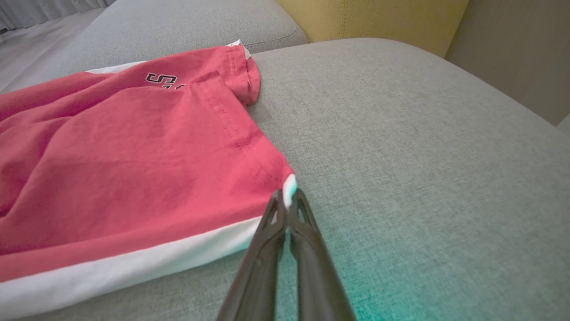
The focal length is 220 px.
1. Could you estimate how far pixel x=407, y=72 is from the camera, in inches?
About 9.2 inches from the camera.
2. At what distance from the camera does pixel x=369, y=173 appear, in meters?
Pixel x=369, y=173 sits about 0.142 meters away.
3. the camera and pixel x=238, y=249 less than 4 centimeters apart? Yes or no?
no
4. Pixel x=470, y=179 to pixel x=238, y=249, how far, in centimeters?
I'd say 15.0 centimeters.
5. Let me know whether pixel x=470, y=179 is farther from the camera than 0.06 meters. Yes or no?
yes
